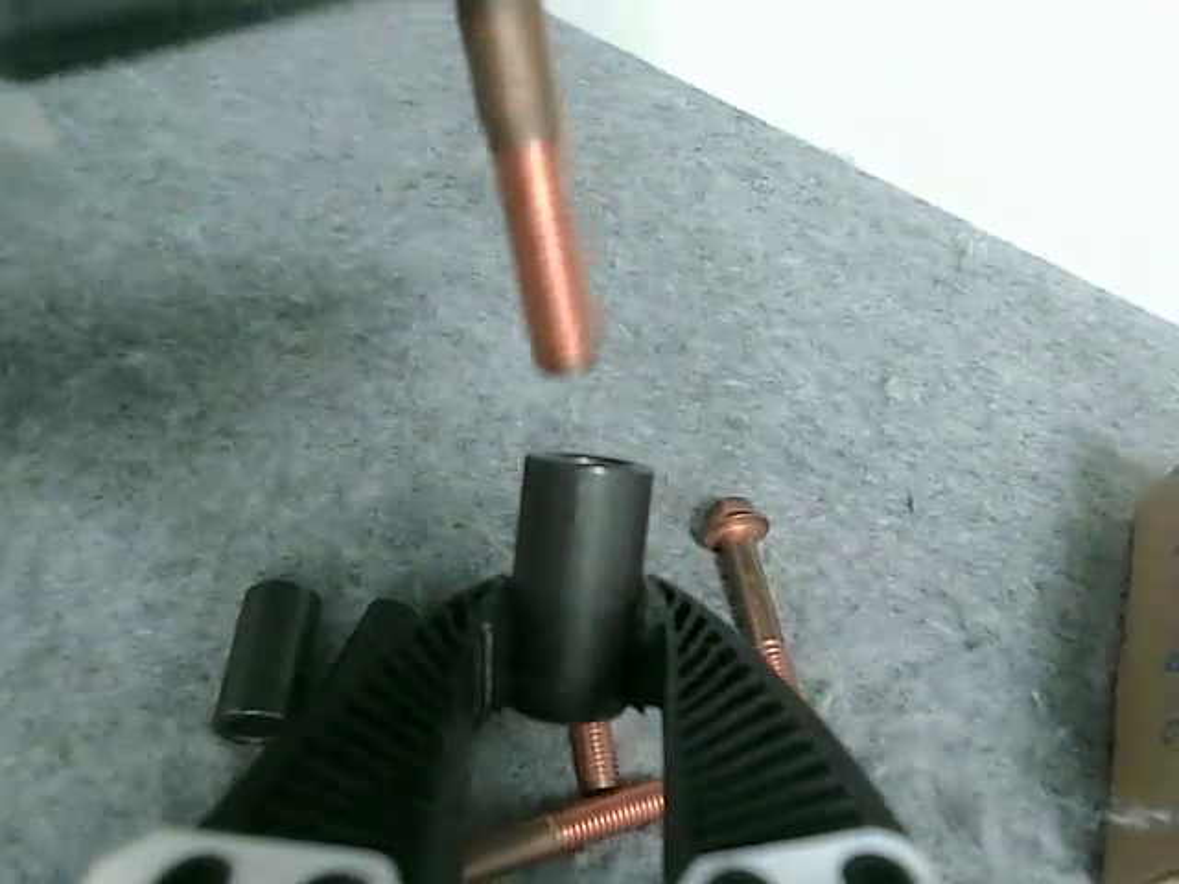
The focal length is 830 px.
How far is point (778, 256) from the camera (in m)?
0.372
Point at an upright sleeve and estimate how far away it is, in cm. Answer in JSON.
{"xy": [584, 555], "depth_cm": 12.2}
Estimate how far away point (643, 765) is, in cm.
20.2
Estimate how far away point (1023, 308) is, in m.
0.382
